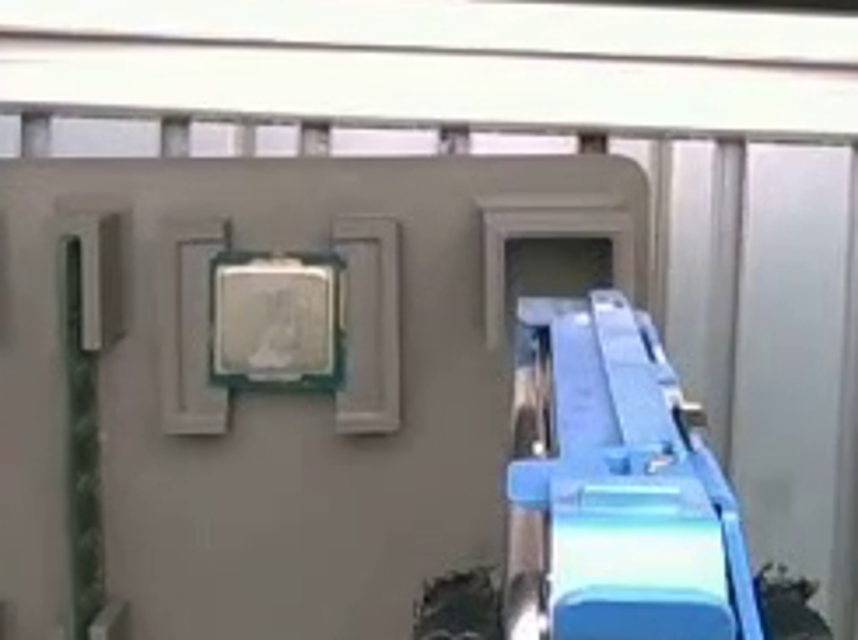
The width across the processor chip works out to 3.5 centimeters.
The camera is separated from the processor chip by 37.3 centimeters.
